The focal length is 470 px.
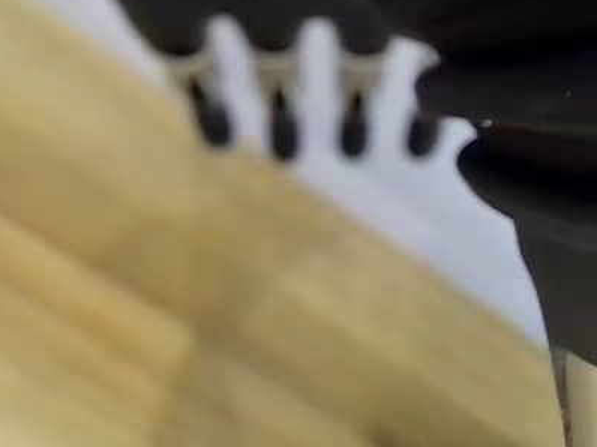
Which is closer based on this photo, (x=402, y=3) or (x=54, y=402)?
(x=402, y=3)

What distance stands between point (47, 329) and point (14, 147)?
0.235ft

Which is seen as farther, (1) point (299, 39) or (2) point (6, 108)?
(2) point (6, 108)

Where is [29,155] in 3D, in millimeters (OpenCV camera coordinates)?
(-104, -26, 196)

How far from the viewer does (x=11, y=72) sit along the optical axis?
0.624 feet

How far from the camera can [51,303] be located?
0.195 metres

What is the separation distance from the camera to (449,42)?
0.068 meters

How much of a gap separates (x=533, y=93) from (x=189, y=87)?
9.3cm

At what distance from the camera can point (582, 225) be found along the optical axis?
0.062 m

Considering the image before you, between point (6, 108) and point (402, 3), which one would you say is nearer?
point (402, 3)

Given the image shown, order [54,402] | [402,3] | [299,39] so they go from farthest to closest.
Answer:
[54,402], [299,39], [402,3]

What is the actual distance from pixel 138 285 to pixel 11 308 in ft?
0.147

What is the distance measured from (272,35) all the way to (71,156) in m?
0.124

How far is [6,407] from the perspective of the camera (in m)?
0.181

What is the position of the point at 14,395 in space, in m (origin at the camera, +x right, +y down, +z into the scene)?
(-0.104, 0.063, 0.183)

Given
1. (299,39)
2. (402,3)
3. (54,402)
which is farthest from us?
(54,402)

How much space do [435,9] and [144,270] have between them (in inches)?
6.63

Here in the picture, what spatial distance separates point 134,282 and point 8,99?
0.084 m

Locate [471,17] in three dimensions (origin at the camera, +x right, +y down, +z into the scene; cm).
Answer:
(2.4, -2.8, 6.3)

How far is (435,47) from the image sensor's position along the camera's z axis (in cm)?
7.2

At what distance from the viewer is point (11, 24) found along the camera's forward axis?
18.7 centimetres

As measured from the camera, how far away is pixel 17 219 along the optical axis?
0.199m

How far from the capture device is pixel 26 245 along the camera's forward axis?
0.652ft
